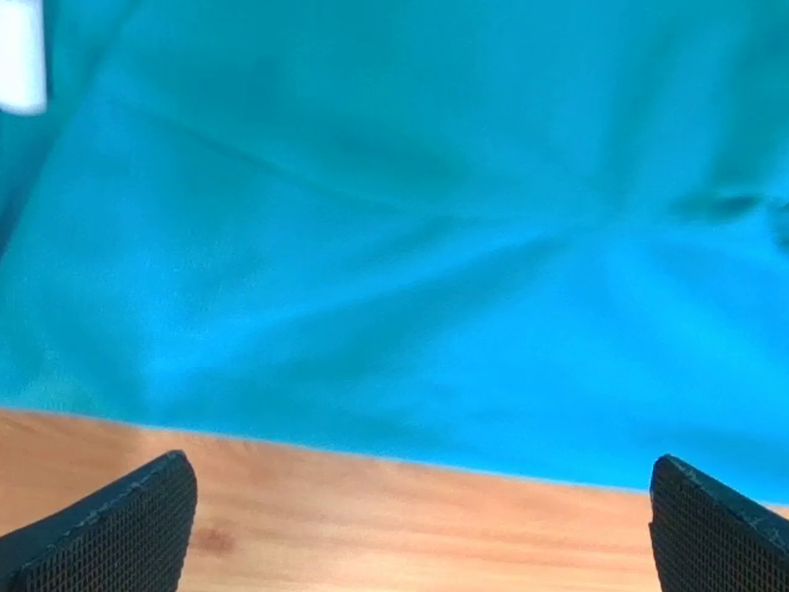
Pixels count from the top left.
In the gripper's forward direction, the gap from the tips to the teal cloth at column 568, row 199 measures 10 cm.
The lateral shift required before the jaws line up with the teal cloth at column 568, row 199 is 4 cm right.
